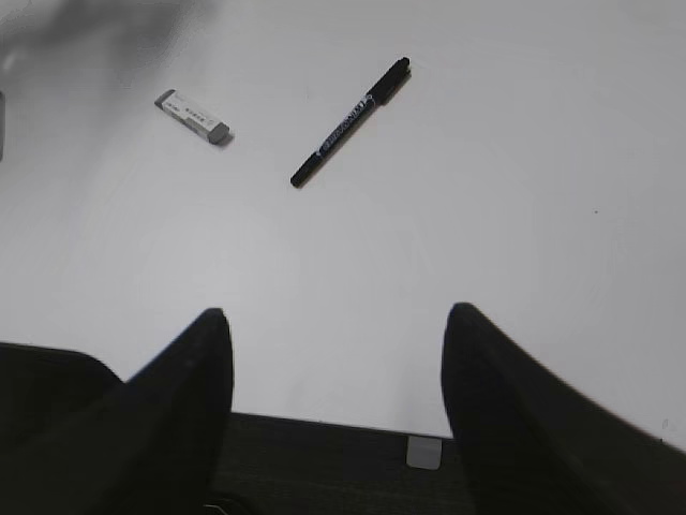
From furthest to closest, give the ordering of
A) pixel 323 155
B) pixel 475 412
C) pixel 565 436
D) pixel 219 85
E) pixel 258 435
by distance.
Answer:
pixel 219 85 > pixel 323 155 > pixel 258 435 > pixel 475 412 > pixel 565 436

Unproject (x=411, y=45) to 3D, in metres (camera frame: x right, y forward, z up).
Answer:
(0.053, 0.422, 0.154)

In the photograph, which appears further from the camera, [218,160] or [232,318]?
[218,160]

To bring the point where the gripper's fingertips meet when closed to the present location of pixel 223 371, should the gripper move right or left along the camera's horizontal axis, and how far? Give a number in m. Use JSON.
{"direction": "left", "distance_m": 0.024}

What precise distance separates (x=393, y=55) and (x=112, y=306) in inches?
10.88

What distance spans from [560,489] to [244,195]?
1.043ft

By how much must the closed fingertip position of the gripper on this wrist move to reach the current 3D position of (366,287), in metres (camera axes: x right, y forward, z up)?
(0.014, 0.214, -0.006)

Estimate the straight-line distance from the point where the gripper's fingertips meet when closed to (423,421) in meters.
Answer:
0.203

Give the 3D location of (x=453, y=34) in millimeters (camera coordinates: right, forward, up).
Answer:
(88, 428, 164)

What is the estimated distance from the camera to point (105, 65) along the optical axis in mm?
407

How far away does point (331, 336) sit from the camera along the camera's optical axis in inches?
12.67

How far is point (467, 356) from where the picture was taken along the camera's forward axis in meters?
0.102

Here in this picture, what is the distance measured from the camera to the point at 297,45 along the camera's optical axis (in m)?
0.420

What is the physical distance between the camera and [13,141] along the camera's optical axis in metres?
0.376

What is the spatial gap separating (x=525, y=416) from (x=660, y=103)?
1.343ft

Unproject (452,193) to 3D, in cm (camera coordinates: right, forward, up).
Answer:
(7.5, 36.6, 3.1)

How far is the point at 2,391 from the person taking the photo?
11.83 inches

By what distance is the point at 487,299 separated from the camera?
33.3cm

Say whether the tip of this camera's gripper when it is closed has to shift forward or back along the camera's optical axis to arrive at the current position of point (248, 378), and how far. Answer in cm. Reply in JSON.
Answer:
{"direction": "forward", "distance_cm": 19.0}

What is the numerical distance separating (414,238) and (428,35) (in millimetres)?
182

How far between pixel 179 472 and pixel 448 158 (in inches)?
12.75

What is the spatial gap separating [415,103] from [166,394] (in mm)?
349

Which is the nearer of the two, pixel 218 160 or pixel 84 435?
pixel 84 435

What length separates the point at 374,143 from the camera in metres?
0.382

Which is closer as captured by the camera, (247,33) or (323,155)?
(323,155)

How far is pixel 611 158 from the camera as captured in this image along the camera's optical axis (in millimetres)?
381

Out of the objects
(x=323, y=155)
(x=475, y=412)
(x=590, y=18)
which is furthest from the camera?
(x=590, y=18)
